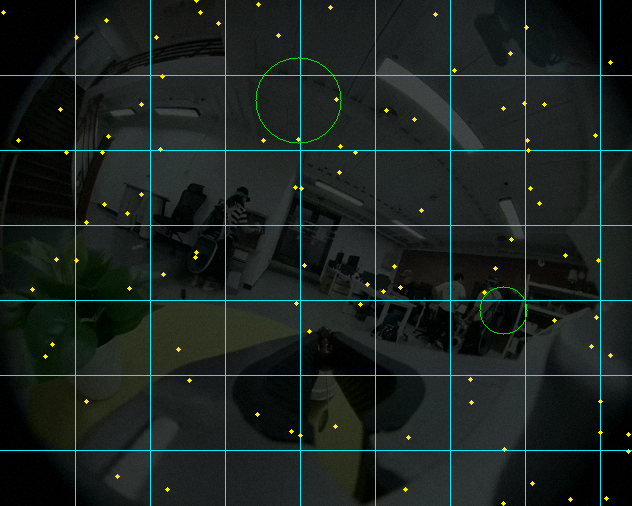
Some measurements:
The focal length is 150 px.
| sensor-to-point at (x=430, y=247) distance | 4.02 metres. |
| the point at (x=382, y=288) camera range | 2.14 metres. |
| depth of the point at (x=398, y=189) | 2.64 metres. |
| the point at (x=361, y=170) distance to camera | 2.54 metres. |
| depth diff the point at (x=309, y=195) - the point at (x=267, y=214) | 1.84 metres. |
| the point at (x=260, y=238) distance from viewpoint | 2.26 metres. |
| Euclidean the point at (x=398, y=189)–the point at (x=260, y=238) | 2.76 metres. |
